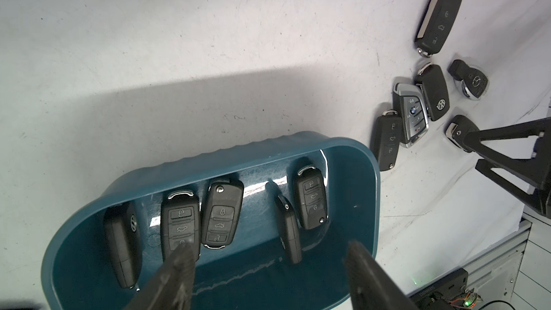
Need depth of the car key @ (445, 1) from the camera. Use a full sentence.
Answer:
Along the camera's viewing axis, the car key @ (445, 1) is 23.6 cm out.
Quick one: gripper-relative move to the shallow dark teal plastic tub @ (250, 288), all three components? Use a full sentence.
Answer:
In gripper coordinates, the offset from the fingertips to the shallow dark teal plastic tub @ (250, 288) is 1.3 cm left, 15.7 cm down and 7.2 cm forward.
The car key @ (445, 1): left or right of the hand? Use a full sentence.
Answer:
Relative to my fingers, the car key @ (445, 1) is on my right.
